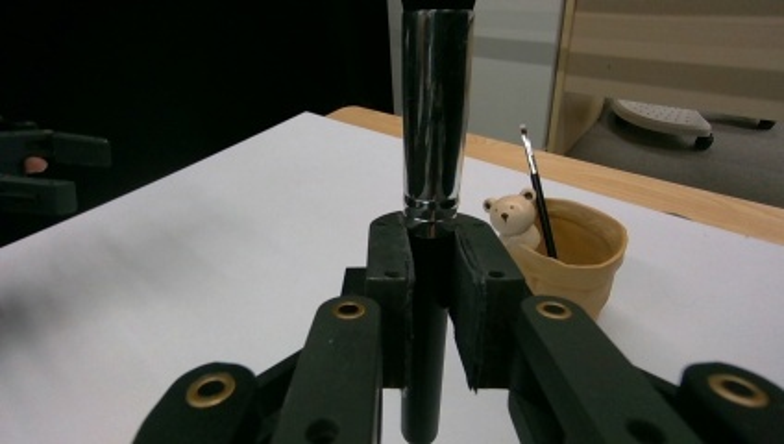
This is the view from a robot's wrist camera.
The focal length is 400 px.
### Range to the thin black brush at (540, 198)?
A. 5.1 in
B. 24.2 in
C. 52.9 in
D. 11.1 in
D.

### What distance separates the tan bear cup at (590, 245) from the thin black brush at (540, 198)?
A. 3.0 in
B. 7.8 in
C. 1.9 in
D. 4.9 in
C.

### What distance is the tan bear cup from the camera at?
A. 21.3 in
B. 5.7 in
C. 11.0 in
C.

